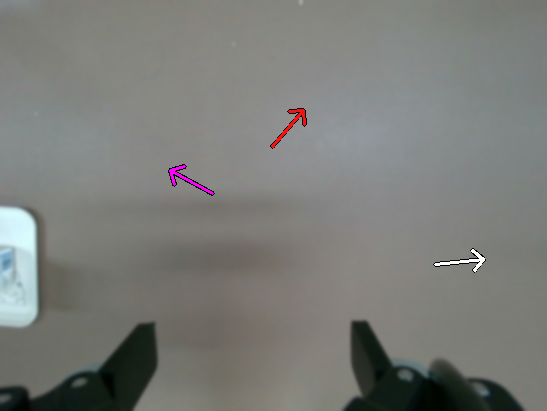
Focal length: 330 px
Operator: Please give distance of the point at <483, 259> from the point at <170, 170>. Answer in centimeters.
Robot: 54.8 cm.
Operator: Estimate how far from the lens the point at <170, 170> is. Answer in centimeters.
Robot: 56.3 cm.
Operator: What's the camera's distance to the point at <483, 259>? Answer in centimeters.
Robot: 54.7 cm.
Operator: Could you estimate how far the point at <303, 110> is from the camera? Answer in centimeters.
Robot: 53.6 cm.
